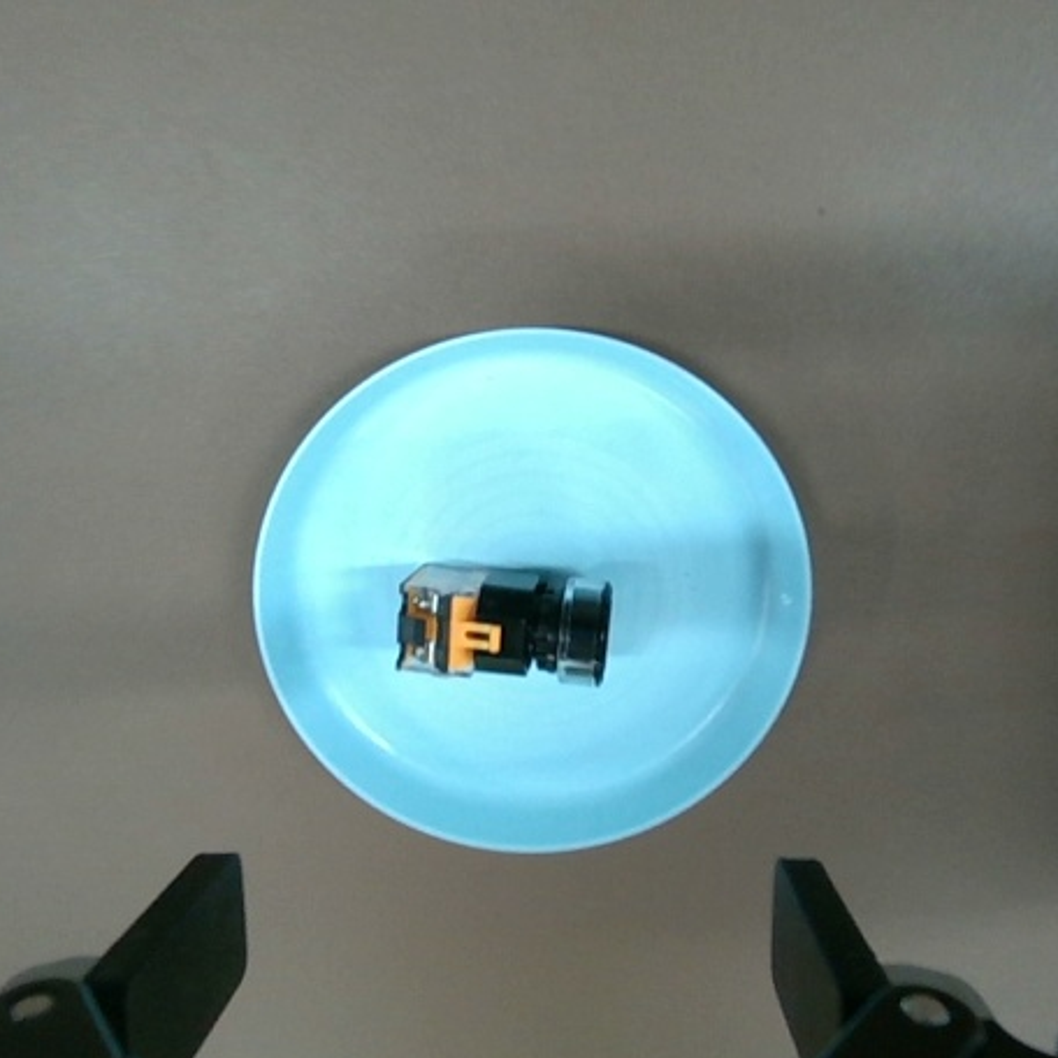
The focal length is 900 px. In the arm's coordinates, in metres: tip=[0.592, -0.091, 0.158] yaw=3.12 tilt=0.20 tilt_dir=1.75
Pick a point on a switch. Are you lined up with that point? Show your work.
Switch: at (504, 629)
Spot straight below the gripper: (514, 657)
Gap right in the image ≈ -0.003 m
Gap up in the image ≈ 0.008 m
Image right, in the arm's axes = (cos(yaw), sin(yaw)) = (cos(3.12), sin(3.12)) = (-1.000, 0.022)
Image up, in the arm's axes = (-sin(yaw), cos(yaw)) = (-0.022, -1.000)
Move = gap right × image right + gap up × image up = -0.003 × (-1.000, 0.022) + 0.008 × (-0.022, -1.000) = (0.003, -0.008) m
Goal = tip + move = (0.592, -0.091) + (0.003, -0.008) = (0.595, -0.099) m
Length of the move = √(0.003² + (-0.008)²) = 0.009 m
Lined up (within 0.02 m)? 0.009 < 0.02, so yes
